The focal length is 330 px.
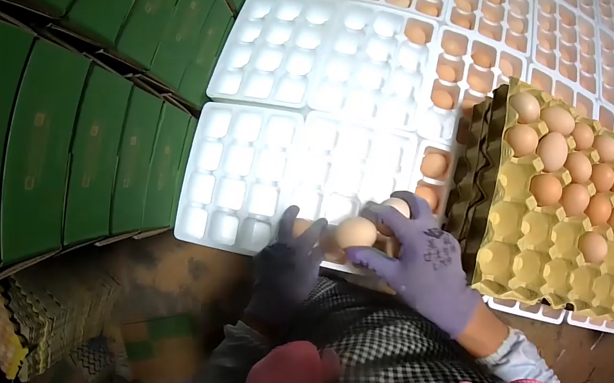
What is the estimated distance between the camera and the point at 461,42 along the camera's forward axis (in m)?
0.534

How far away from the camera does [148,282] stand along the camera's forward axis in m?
1.445

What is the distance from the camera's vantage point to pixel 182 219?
549 millimetres

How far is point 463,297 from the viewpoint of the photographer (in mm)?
282

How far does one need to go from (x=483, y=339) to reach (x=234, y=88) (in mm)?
533

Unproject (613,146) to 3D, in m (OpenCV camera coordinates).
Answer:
(0.408, -0.091, 0.305)

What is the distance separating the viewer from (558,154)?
1.035ft

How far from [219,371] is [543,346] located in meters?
1.664

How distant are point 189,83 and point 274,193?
9.23 inches

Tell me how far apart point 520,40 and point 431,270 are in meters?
0.572

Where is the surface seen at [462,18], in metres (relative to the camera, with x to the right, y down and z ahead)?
(0.286, -0.369, 0.551)

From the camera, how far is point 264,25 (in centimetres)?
56.8

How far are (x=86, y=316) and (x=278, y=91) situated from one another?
1.321m

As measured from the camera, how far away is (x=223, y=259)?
1.353 metres

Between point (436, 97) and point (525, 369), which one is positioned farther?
point (436, 97)

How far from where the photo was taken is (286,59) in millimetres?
556

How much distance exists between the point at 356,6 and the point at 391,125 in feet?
0.804

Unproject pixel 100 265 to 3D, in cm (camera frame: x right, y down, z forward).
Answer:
(-105.0, 29.8, 139.1)

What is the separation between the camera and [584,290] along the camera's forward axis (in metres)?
0.315
